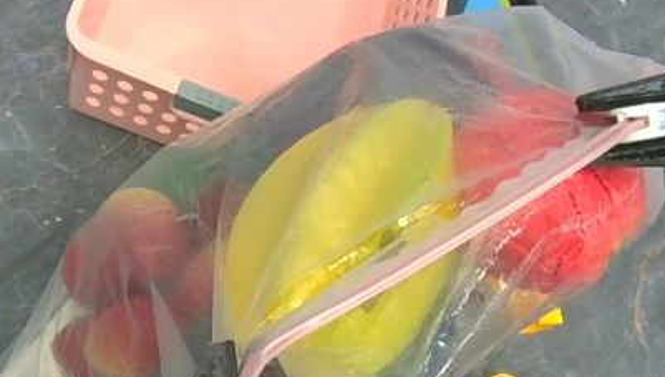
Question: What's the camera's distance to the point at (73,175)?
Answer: 41.9 centimetres.

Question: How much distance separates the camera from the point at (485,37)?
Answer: 26.1 centimetres.

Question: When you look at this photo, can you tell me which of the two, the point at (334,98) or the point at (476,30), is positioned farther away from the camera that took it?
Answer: The point at (476,30).

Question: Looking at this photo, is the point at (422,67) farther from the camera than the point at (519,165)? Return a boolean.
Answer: True

